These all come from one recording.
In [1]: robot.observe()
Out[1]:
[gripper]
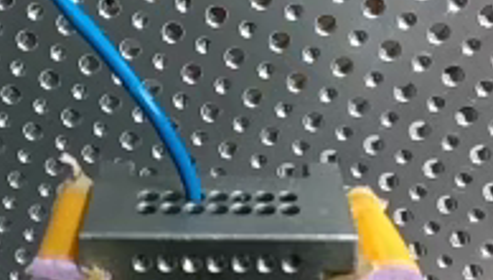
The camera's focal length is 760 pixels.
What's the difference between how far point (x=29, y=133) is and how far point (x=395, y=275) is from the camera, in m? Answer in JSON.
{"result_m": 0.227}

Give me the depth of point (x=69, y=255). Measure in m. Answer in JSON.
{"result_m": 0.114}

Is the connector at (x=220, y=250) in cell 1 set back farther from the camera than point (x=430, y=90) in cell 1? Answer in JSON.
{"result": false}

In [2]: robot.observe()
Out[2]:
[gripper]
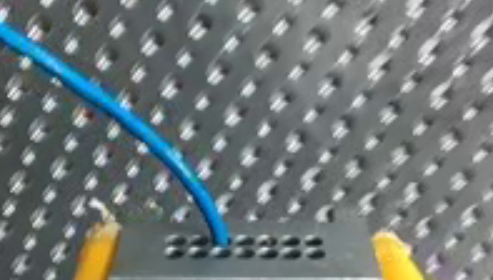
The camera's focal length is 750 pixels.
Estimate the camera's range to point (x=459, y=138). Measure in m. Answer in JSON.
{"result_m": 0.313}

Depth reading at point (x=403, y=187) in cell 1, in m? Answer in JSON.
{"result_m": 0.346}

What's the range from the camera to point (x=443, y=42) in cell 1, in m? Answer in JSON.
{"result_m": 0.311}

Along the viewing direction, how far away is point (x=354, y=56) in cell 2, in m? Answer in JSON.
{"result_m": 0.296}

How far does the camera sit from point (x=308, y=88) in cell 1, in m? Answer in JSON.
{"result_m": 0.324}

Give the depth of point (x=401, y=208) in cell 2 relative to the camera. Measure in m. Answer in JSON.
{"result_m": 0.329}

